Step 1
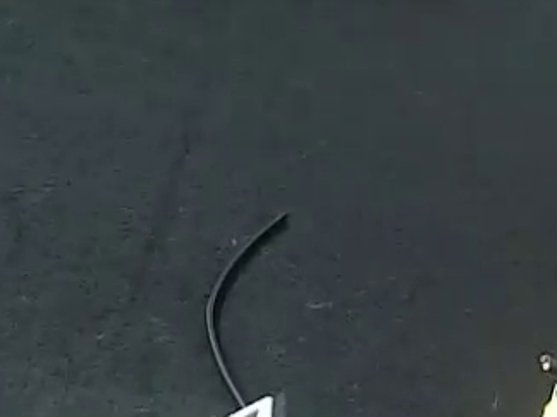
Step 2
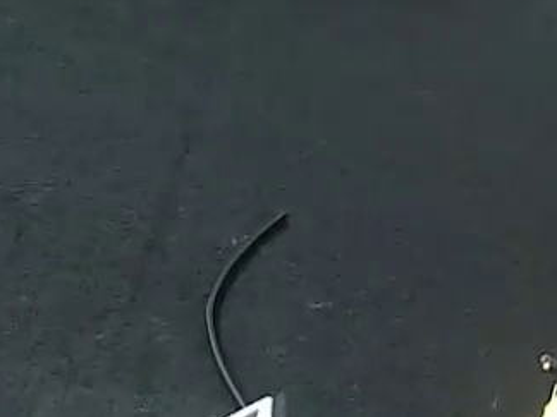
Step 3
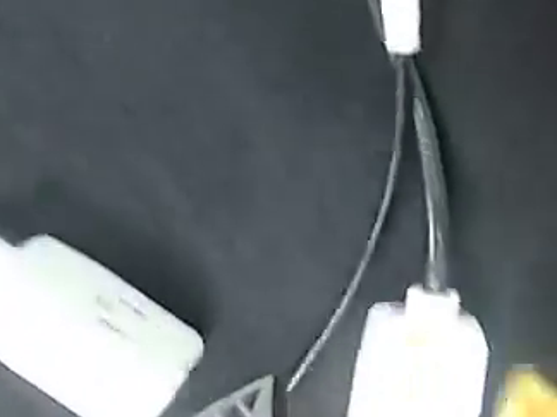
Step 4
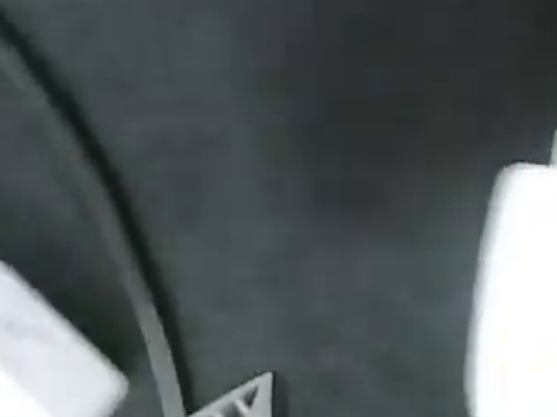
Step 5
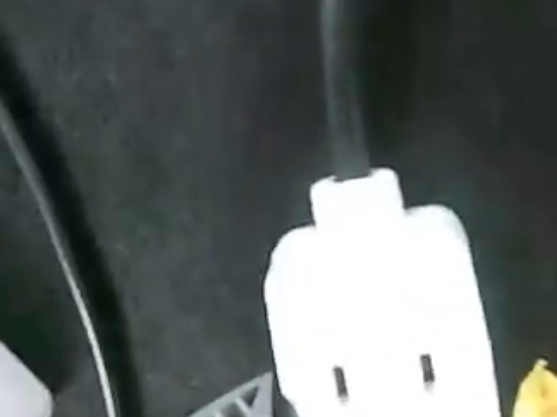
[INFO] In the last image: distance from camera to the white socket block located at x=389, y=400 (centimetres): 10.1
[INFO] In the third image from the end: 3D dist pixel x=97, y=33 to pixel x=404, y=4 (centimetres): 6.7
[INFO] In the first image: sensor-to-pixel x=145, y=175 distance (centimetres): 31.3
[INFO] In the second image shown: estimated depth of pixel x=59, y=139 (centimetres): 32.5
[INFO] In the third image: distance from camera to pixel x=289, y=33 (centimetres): 17.4
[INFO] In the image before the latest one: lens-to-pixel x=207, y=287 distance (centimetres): 15.3
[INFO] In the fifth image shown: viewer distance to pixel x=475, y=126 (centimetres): 11.1
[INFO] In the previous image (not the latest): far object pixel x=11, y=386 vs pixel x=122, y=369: pixel x=122, y=369
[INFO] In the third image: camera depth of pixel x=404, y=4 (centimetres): 16.0
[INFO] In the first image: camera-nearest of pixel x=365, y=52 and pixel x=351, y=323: pixel x=351, y=323
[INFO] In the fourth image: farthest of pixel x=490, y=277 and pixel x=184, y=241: pixel x=184, y=241
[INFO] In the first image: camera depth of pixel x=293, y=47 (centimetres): 37.1
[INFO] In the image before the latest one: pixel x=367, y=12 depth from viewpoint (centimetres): 13.9
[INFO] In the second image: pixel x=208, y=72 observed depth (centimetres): 35.6
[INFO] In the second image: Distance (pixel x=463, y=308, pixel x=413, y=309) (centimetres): 1.8
